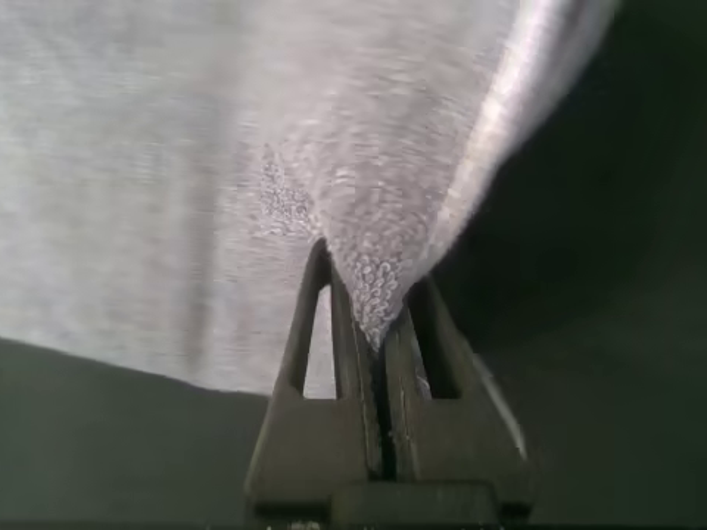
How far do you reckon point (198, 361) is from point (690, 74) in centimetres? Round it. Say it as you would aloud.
twenty-one centimetres
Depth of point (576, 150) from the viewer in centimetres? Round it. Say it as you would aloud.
sixteen centimetres
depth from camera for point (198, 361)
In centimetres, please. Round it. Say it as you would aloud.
twenty-one centimetres
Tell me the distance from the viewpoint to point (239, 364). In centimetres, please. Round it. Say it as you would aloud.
twenty-one centimetres
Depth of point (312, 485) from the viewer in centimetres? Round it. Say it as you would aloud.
seven centimetres
